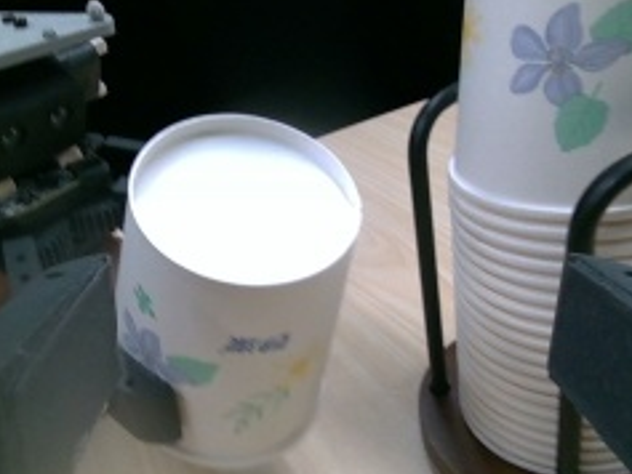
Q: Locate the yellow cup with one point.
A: no yellow cup visible
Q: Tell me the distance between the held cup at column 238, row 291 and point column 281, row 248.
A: 1.4 cm
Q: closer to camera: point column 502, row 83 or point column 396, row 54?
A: point column 502, row 83
